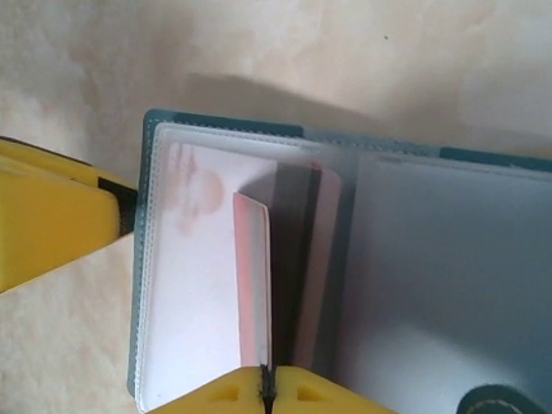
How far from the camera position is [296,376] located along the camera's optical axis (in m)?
0.09

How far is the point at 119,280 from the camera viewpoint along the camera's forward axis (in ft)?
0.78

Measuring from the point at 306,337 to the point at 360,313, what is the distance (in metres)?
0.01

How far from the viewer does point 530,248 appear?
0.09m

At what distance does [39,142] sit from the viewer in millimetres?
306

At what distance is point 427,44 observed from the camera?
117mm

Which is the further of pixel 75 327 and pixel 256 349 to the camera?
pixel 75 327

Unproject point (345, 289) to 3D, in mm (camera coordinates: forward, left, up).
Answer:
(120, -16, -19)

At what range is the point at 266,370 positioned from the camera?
90mm

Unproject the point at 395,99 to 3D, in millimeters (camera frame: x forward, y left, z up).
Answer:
(124, -29, 26)

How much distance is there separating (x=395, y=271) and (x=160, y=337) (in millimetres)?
82

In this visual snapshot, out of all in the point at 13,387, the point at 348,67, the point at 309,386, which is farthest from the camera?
the point at 13,387

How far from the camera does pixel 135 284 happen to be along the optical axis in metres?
0.17

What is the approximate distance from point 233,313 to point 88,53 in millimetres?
175

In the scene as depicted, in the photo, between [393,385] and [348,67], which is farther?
[348,67]

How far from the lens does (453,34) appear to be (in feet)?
0.37

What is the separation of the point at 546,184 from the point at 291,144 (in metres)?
0.06
